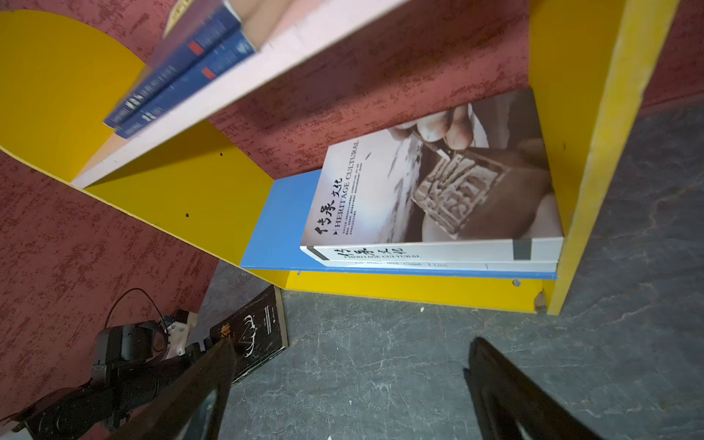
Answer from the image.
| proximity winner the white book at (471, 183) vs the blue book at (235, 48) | The blue book |
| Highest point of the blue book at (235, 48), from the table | 41.6 cm |
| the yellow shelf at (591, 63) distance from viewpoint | 10.3 cm |
